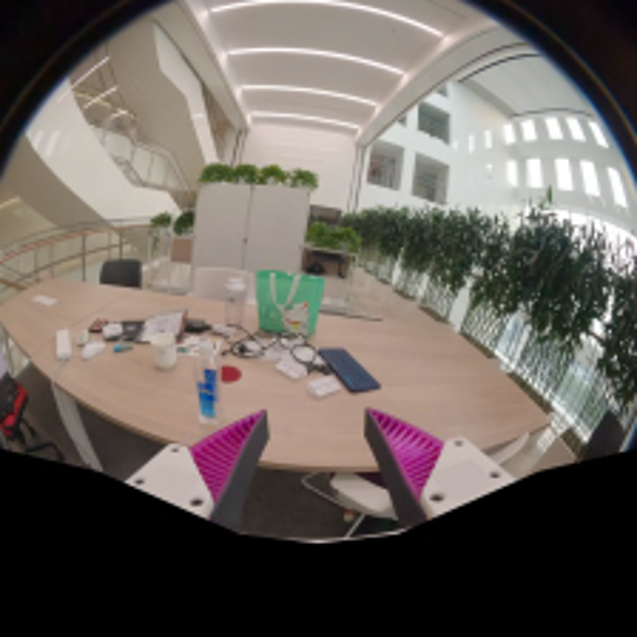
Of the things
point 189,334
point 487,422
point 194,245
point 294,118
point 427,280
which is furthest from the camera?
point 294,118

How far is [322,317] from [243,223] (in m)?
2.327

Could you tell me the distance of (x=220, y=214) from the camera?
295.6 centimetres

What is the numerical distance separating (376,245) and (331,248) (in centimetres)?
217.7

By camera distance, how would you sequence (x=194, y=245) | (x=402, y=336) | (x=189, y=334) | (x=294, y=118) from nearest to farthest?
(x=189, y=334)
(x=402, y=336)
(x=194, y=245)
(x=294, y=118)

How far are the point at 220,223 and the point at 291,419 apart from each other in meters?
3.121

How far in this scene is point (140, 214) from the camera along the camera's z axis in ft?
13.129

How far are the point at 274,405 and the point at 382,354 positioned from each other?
0.577 metres

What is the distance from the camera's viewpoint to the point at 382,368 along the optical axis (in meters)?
0.919

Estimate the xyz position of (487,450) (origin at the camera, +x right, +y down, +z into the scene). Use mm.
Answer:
(490, 391, 514)

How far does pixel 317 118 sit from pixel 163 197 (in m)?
5.459

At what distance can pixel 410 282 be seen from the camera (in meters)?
3.867

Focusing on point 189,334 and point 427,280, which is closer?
point 189,334

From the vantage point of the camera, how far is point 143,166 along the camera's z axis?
3.617m

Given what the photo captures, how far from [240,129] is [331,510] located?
373.14 inches

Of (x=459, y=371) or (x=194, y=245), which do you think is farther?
(x=194, y=245)

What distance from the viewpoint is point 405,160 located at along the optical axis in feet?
19.523

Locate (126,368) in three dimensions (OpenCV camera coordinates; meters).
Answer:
(-0.618, 0.164, 0.597)

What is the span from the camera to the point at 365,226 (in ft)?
18.307

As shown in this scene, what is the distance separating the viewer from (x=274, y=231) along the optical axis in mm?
3115

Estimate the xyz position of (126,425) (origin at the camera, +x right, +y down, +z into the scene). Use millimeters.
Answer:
(-463, 259, 408)

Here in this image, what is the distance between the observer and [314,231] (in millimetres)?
3163

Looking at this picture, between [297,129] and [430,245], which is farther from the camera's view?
[297,129]
